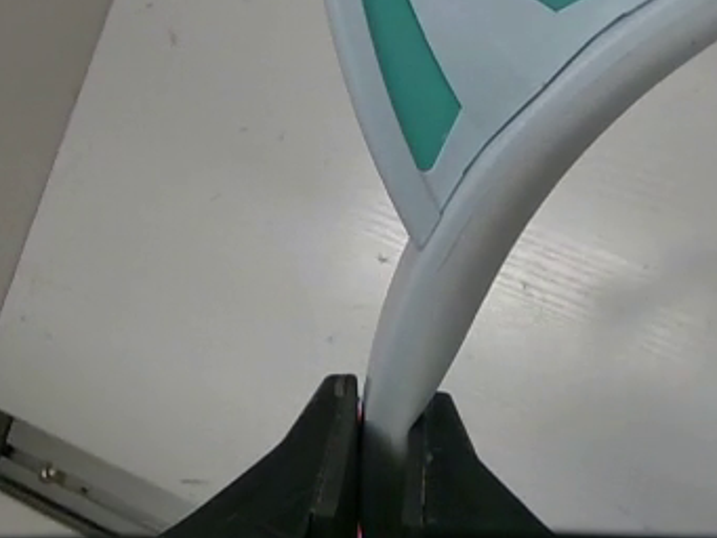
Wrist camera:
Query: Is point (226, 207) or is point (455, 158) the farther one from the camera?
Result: point (226, 207)
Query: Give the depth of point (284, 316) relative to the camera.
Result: around 447 mm
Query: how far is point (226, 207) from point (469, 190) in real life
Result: around 363 mm
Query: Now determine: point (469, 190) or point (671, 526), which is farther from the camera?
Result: point (671, 526)
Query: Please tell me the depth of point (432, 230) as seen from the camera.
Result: around 117 mm
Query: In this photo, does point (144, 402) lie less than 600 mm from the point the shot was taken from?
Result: yes
